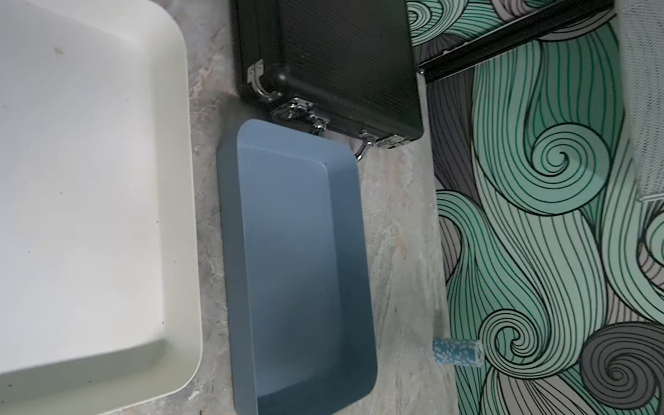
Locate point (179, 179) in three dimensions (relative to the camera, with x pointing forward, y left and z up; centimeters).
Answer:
(28.8, 12.0, 2.0)

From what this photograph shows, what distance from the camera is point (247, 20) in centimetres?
37.8

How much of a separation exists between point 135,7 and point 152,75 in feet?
0.154

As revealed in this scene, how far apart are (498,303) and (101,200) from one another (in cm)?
69.4

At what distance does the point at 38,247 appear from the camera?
0.227 meters

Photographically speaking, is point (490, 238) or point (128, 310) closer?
point (128, 310)

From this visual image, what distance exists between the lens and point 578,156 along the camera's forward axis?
2.263 feet

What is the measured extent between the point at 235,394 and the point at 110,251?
159 mm

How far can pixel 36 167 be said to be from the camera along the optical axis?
0.235 metres

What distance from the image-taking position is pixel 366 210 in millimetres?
541

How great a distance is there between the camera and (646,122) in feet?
1.958

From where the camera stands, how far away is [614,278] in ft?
2.141

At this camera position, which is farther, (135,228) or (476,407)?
(476,407)

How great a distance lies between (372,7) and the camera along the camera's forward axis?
1.691ft

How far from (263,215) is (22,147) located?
8.21 inches

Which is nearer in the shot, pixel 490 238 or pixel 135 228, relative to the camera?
pixel 135 228

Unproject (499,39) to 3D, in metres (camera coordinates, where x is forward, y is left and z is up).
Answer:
(0.750, -0.293, 0.278)

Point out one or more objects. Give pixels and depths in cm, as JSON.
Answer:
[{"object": "cream box", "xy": [9, 185], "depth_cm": 22.1}]
